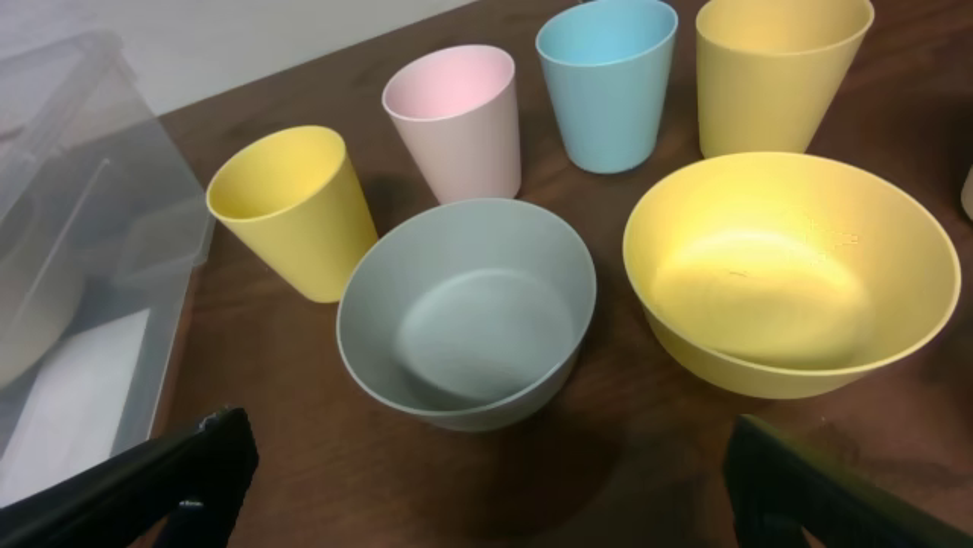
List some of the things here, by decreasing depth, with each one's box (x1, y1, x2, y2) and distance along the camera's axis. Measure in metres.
1. pink cup: [383, 46, 521, 204]; 0.314 m
2. yellow cup: [207, 126, 377, 303]; 0.299 m
3. clear plastic container: [0, 33, 211, 505]; 0.274 m
4. gray bowl: [338, 199, 596, 431]; 0.270 m
5. light blue cup: [537, 0, 678, 174]; 0.246 m
6. yellow bowl: [623, 152, 961, 399]; 0.244 m
7. yellow cup: [696, 0, 874, 157]; 0.229 m

